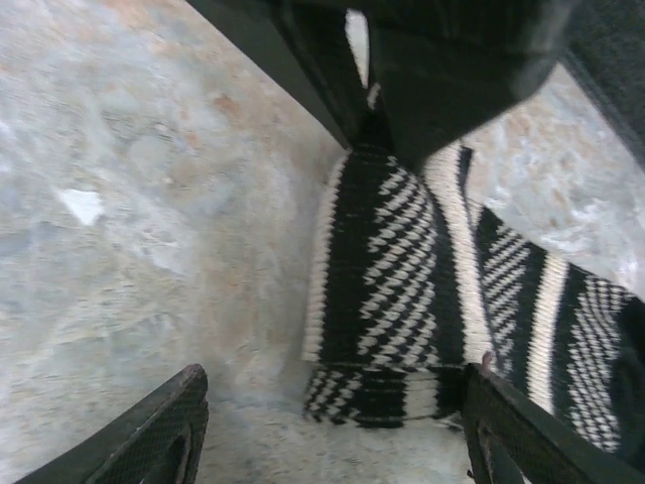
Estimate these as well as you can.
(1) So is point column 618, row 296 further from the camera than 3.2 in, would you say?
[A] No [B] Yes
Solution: [B]
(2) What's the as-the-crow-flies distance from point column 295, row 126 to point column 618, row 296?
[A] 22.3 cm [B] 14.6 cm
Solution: [B]
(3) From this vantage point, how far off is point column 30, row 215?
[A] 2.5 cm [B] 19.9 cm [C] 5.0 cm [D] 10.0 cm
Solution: [D]
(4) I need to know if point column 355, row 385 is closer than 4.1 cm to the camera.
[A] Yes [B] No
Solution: [B]
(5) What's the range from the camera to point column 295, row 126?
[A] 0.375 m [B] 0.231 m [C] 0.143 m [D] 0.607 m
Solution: [C]
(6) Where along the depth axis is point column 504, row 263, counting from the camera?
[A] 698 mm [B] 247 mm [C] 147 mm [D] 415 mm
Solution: [C]
